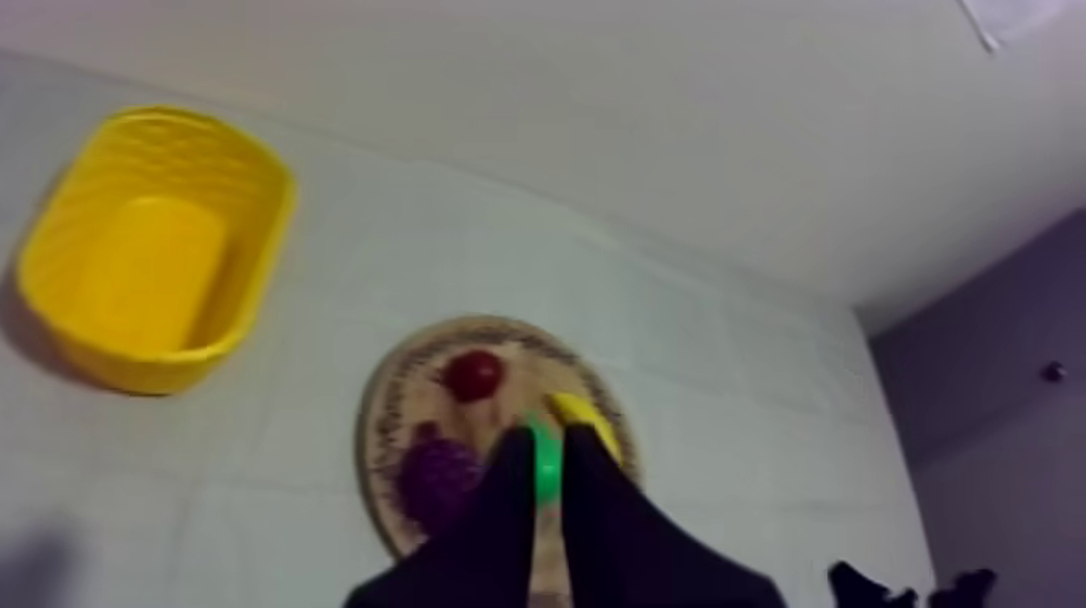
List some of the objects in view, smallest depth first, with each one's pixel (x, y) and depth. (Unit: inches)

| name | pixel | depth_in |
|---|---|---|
| yellow plastic basket | [155, 251] | 19.6 |
| round wooden plate | [404, 392] | 23.2 |
| red toy fruit | [472, 375] | 23.9 |
| yellow toy banana | [569, 408] | 26.6 |

